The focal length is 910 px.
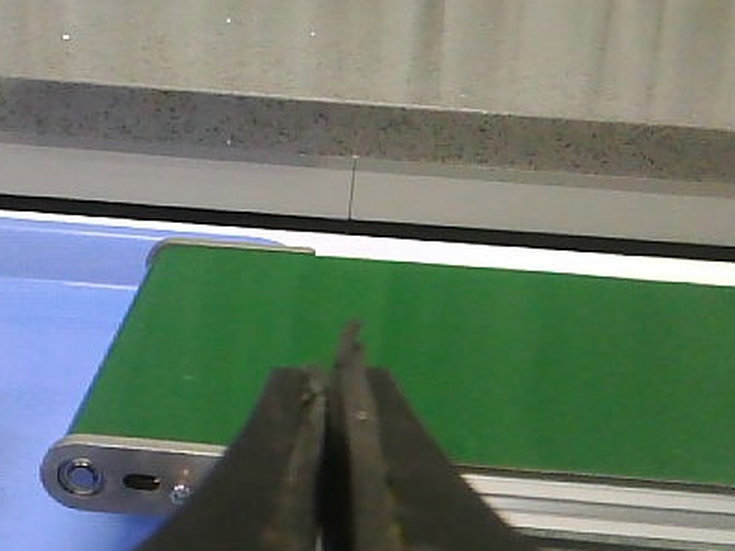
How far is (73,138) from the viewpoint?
600 mm

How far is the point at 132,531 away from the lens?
0.363 meters

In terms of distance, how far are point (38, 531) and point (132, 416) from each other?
0.078 meters

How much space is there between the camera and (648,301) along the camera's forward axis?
432 mm

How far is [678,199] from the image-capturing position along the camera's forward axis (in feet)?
2.070

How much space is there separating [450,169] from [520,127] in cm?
5.5

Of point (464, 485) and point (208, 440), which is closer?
point (464, 485)

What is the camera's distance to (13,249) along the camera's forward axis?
0.525m

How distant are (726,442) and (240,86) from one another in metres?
0.383

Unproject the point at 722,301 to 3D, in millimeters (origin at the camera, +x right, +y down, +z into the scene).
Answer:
(166, 12, 438)

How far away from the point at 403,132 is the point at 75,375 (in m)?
0.268

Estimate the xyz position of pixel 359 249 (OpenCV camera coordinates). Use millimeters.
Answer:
(-6, -18, 614)

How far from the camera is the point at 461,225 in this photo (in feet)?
2.112

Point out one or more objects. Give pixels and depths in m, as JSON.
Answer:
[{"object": "green belt", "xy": [572, 370], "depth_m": 0.376}]

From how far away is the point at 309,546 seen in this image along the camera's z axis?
8.3 centimetres

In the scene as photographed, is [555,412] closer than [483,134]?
Yes

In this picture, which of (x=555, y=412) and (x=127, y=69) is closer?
(x=555, y=412)

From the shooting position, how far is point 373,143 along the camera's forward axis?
1.985 feet
